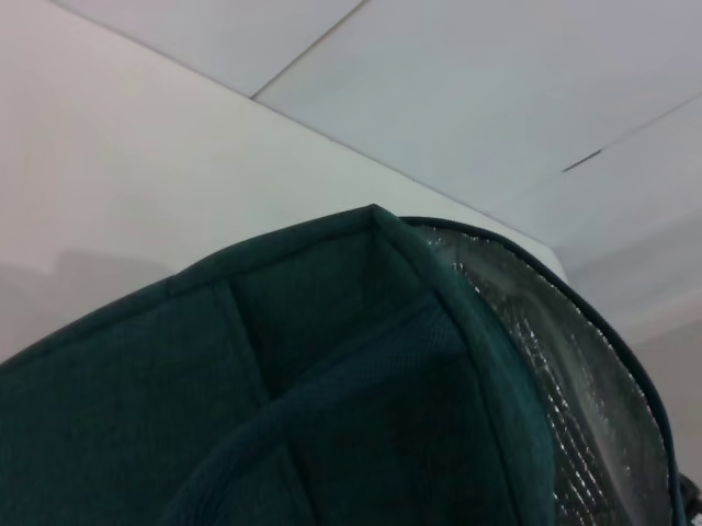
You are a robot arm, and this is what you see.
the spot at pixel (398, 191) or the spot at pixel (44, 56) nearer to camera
the spot at pixel (44, 56)
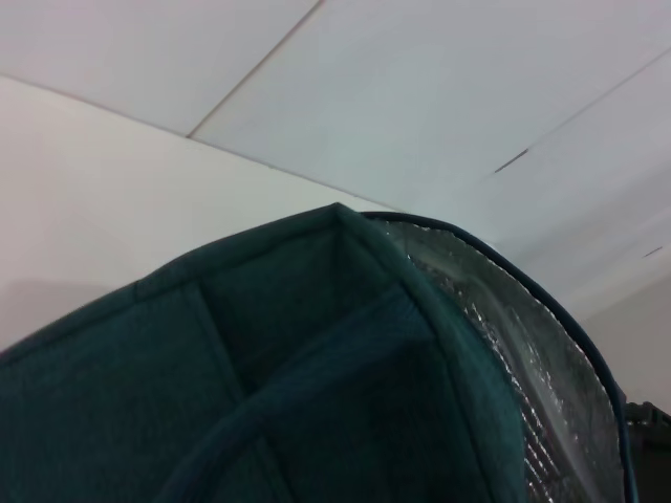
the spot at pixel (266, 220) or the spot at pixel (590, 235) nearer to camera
the spot at pixel (266, 220)
